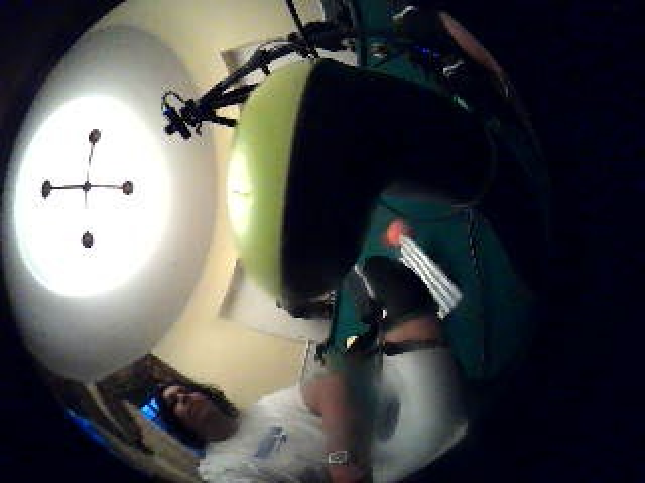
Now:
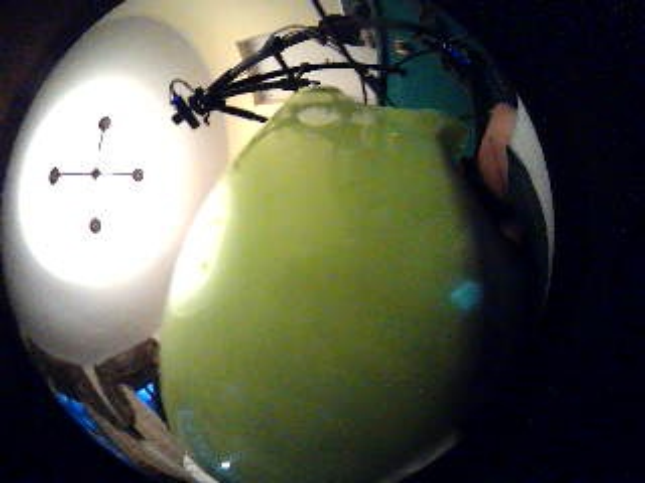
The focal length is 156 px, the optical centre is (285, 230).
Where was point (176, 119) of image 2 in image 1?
[169, 130]
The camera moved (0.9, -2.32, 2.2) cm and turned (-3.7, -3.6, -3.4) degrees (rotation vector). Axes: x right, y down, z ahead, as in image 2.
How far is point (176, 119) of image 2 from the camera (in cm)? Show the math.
Same point in image 1: (169, 130)
Lens distortion: too large to triangulate
Estimated depth ≈ 37.2 cm
